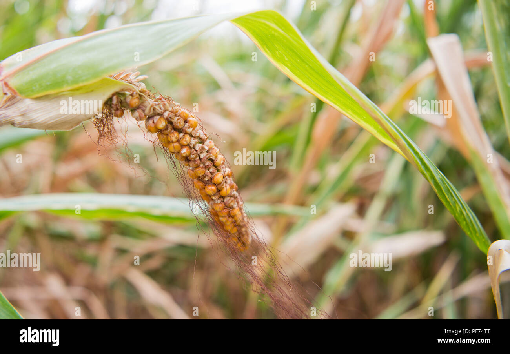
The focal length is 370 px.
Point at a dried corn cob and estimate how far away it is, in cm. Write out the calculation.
Pixel: (188, 153)
Edges: (122, 71), (250, 238)
Apparent span = sqrt((250 - 122)^2 + (238 - 71)^2) = 210 px
True span ≈ 12.5 cm
Depth = focal length * true span / apparent span = 370 * 12.5 / 210 = 22.0 cm
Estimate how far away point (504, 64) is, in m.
0.26
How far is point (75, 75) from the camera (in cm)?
17.9
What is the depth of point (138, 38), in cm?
18.5
